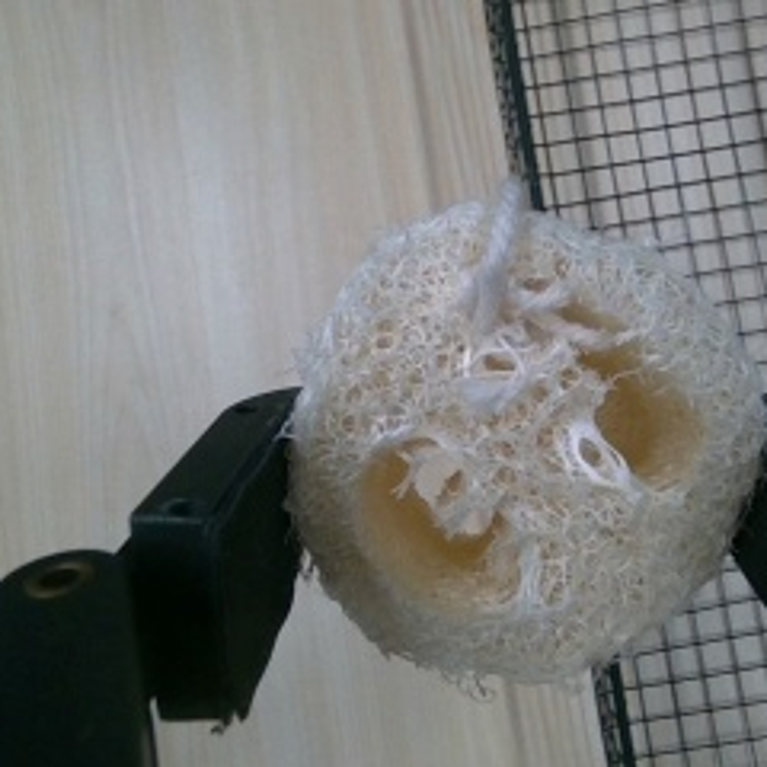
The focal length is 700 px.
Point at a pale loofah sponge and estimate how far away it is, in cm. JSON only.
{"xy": [528, 429], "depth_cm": 7.9}
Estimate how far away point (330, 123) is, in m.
0.296
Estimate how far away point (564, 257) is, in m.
0.081
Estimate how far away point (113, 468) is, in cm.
28.6
